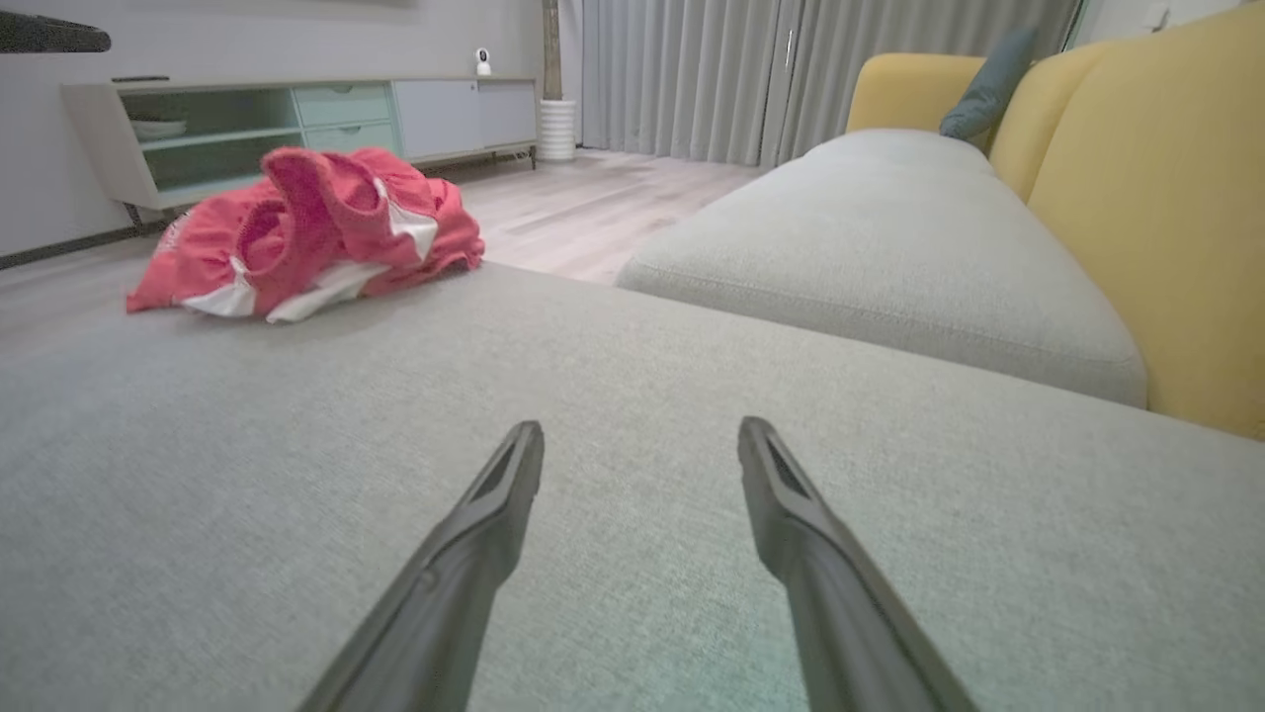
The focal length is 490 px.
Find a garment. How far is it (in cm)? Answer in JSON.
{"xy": [306, 231], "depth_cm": 31.1}
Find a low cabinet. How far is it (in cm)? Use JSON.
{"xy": [297, 119], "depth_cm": 181.0}
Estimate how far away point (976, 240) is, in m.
0.60
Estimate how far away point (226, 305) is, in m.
0.31
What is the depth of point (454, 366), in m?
0.27
